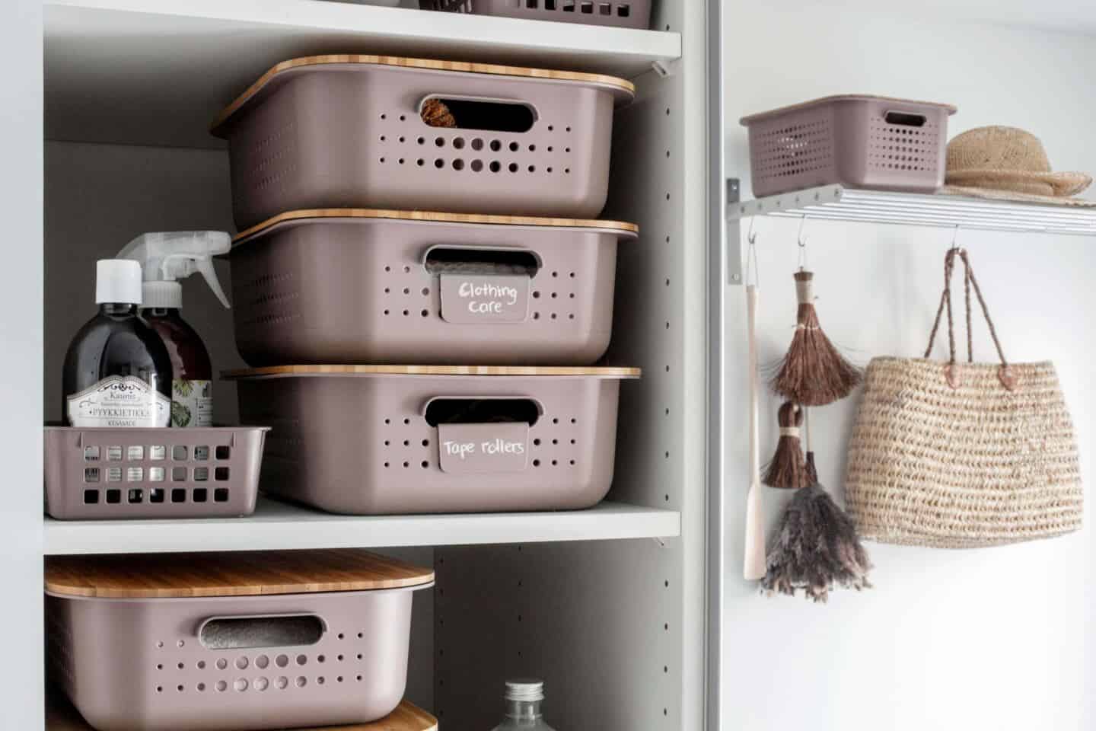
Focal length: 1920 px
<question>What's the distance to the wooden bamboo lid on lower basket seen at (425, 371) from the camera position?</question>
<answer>139 centimeters</answer>
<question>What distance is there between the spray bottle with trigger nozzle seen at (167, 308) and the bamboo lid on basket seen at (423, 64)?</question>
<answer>28 centimeters</answer>
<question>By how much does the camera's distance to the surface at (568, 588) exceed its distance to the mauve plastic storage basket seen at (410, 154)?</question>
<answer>23 centimeters</answer>
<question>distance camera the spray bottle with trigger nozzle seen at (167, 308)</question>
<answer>148 centimeters</answer>
